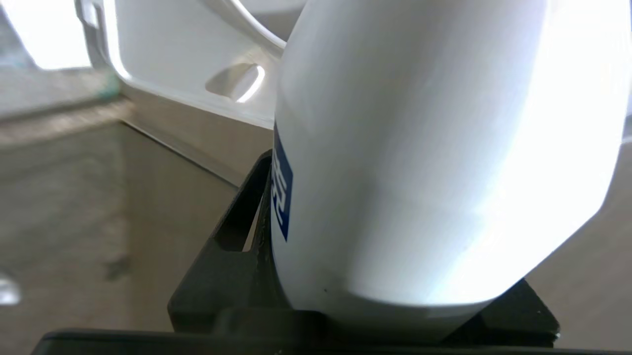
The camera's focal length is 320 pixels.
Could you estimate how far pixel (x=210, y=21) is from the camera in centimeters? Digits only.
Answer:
26.8
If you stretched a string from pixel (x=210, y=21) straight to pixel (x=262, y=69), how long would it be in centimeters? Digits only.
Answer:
5.9
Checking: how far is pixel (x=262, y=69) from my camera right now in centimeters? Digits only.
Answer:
27.6
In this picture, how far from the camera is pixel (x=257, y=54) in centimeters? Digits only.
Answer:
27.1
